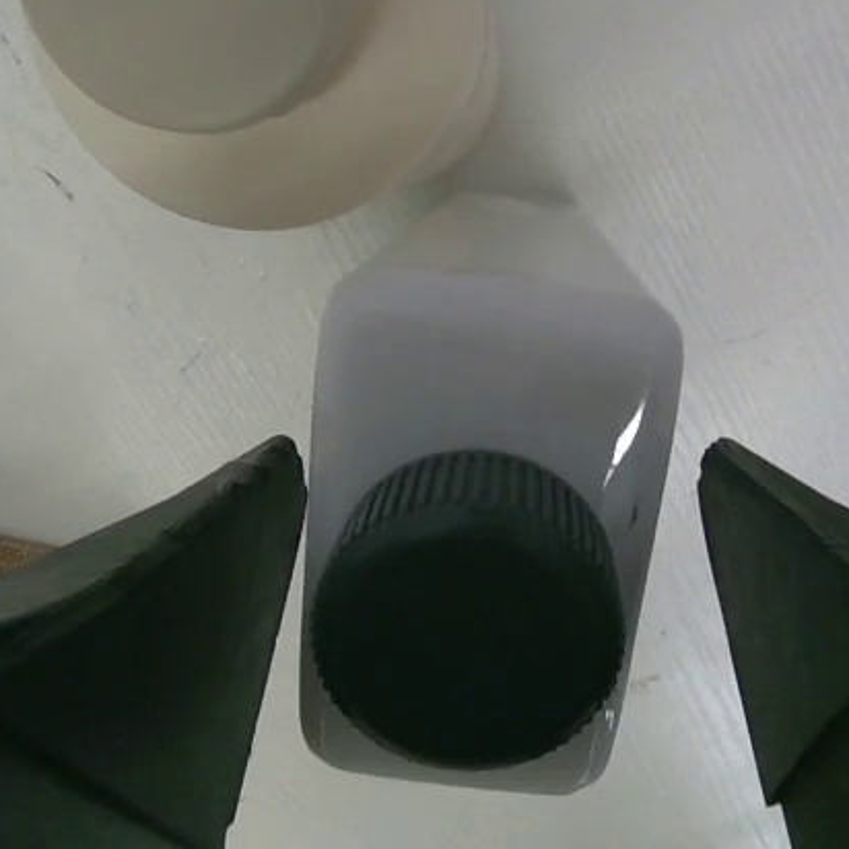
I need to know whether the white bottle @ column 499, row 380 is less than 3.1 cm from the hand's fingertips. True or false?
False
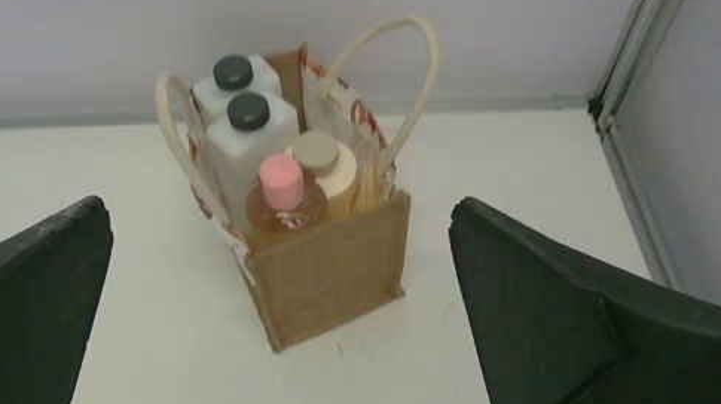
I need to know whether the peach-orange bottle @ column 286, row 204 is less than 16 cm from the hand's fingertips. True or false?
False
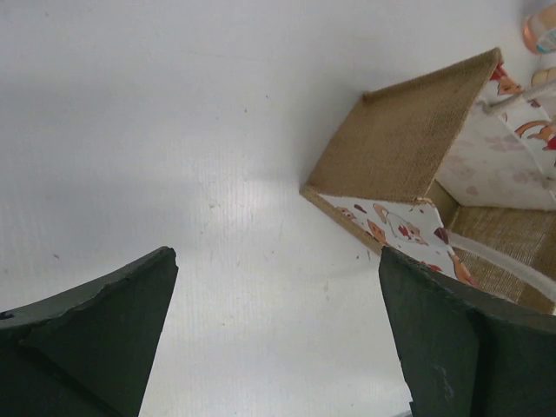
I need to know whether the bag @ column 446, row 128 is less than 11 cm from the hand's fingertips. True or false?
False
